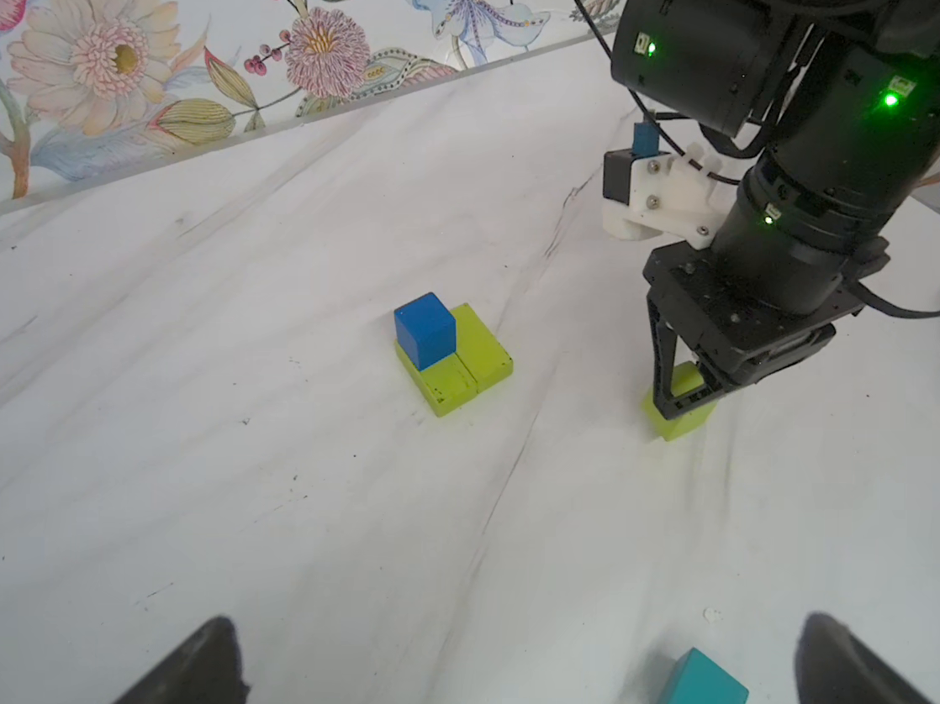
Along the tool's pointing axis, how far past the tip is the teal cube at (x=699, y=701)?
Around 96 millimetres.
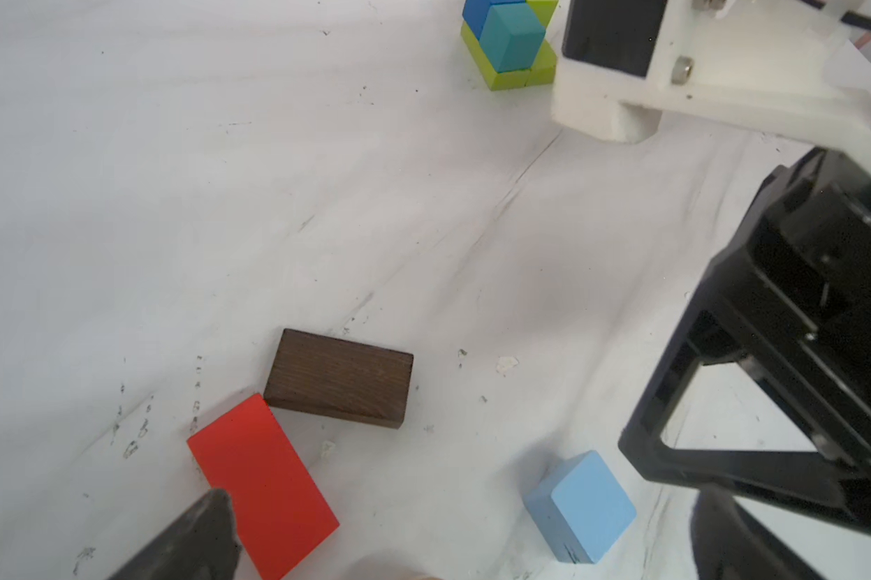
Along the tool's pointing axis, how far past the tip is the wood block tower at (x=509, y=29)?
Around 279 millimetres.
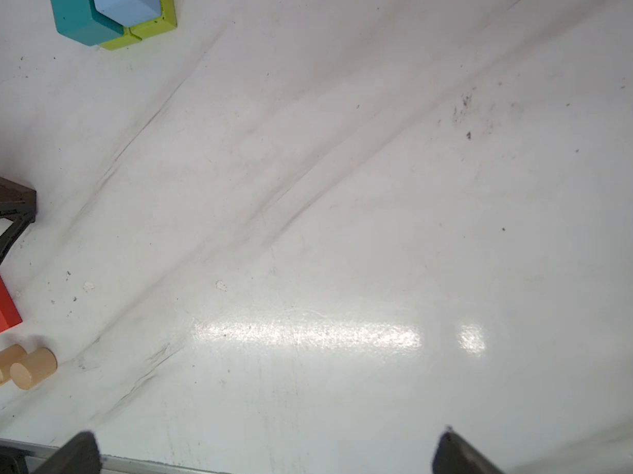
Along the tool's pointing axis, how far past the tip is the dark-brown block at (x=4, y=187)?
Around 247 millimetres.
